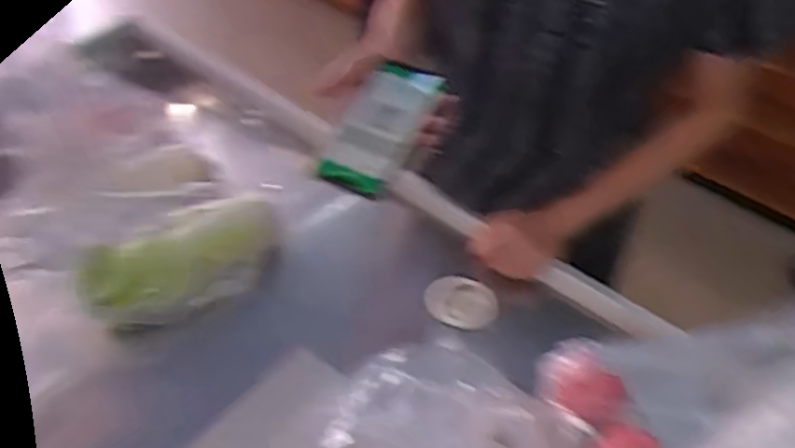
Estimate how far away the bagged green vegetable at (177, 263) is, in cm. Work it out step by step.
Opposite edges: (80, 299), (276, 215)
True size ≈ 25.1 cm
Size in the image = sqrt((276 - 80)^2 + (299 - 215)^2) = 213 px
Focal length ≈ 710 px
Depth = focal length * true size / size in the image = 710 * 25.1 / 213 = 83.7 cm
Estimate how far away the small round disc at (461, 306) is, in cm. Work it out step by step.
Opposite edges: (424, 302), (498, 303)
True size ≈ 8.8 cm
Size in the image = sqrt((498 - 424)^2 + (303 - 302)^2) = 74 px
Depth = focal length * true size / size in the image = 710 * 8.8 / 74 = 84.4 cm
